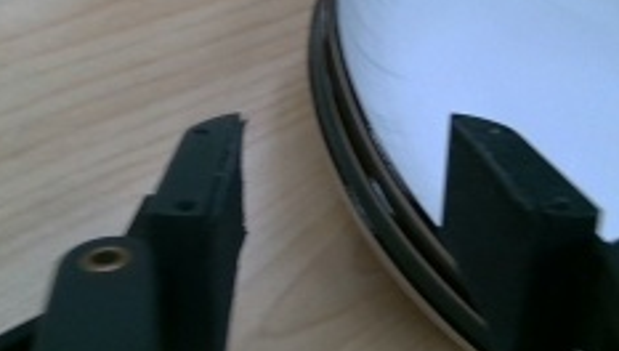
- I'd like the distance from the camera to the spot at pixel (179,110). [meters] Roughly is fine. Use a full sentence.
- Seen from the camera, the spot at pixel (179,110) lies at a depth of 0.17 meters.
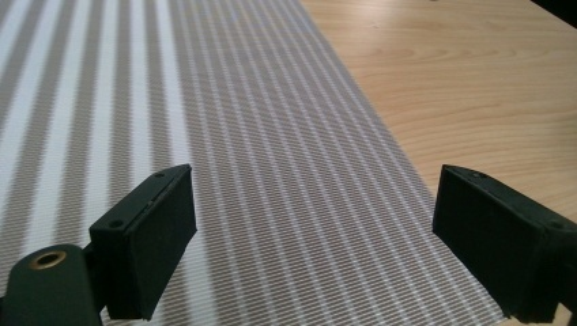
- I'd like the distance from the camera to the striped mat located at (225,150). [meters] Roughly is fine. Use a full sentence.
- Seen from the camera, the striped mat located at (225,150) lies at a depth of 0.19 meters.
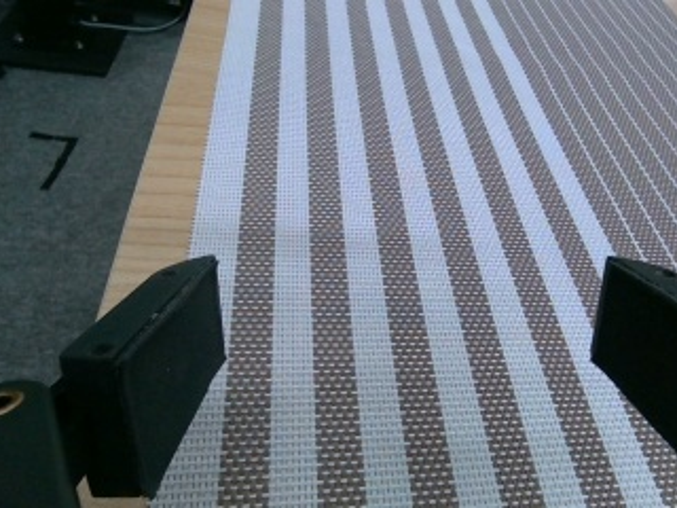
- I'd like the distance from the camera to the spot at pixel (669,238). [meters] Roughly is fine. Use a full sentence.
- Seen from the camera, the spot at pixel (669,238) lies at a depth of 0.17 meters.
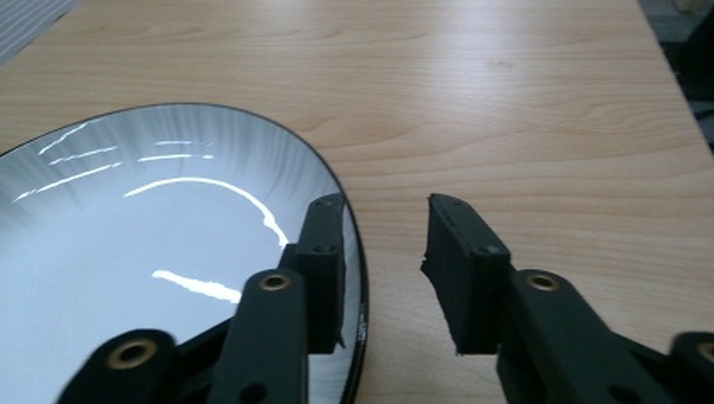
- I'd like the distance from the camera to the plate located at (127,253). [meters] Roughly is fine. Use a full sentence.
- Seen from the camera, the plate located at (127,253) lies at a depth of 0.16 meters.
